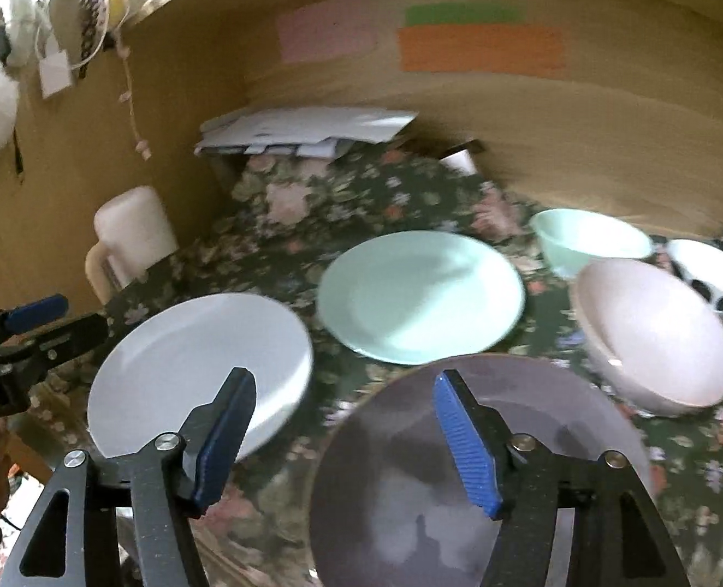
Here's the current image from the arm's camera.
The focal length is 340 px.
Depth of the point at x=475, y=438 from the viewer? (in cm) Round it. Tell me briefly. Estimated at 8 centimetres.
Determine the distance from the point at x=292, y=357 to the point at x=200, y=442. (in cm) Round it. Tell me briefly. Estimated: 18 centimetres.
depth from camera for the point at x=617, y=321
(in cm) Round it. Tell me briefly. Somewhere near 23 centimetres.
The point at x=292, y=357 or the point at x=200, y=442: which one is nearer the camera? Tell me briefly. Going with the point at x=200, y=442.
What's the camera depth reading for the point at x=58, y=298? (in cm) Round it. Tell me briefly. Estimated at 18 centimetres.
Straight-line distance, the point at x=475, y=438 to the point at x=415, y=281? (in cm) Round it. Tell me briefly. Looks like 26 centimetres.
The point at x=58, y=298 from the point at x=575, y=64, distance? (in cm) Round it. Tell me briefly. 55 centimetres or so.
